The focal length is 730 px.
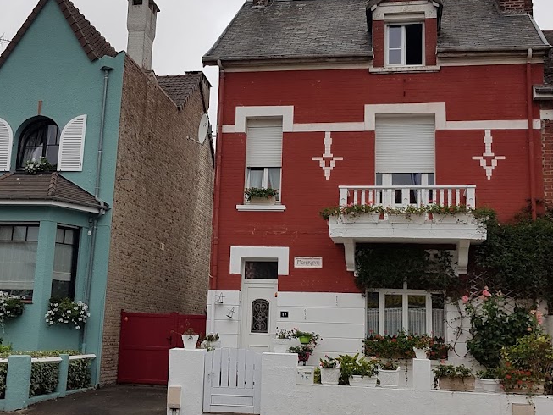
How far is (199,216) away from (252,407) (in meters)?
12.9

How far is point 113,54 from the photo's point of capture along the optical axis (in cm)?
1986

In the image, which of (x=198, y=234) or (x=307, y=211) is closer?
(x=307, y=211)

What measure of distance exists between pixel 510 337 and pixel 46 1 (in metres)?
14.1

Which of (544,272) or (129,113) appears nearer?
(544,272)

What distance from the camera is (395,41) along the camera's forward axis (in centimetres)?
1722

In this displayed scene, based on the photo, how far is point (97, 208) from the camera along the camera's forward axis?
1757cm

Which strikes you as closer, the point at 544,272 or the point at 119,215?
the point at 544,272

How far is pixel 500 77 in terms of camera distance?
16.5 meters

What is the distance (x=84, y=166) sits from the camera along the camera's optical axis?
1811 centimetres

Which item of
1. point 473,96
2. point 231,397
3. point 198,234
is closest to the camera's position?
point 231,397

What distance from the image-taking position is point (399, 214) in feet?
49.3

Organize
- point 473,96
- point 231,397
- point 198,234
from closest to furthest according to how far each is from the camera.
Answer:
point 231,397
point 473,96
point 198,234

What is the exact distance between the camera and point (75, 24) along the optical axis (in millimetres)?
18640

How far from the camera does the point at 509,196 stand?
16.0 metres

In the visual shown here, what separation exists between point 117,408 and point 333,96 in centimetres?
839

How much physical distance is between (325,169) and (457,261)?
3517mm

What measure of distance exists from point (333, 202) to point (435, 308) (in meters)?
3.18

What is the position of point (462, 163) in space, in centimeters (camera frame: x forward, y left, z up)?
(1628, -411, 99)

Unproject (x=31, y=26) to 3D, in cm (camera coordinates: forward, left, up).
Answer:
(1899, 653, 483)

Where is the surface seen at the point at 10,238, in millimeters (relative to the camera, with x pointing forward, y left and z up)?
(17106, 6360, -741)

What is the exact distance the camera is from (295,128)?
16958 mm

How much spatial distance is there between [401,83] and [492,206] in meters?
3.45
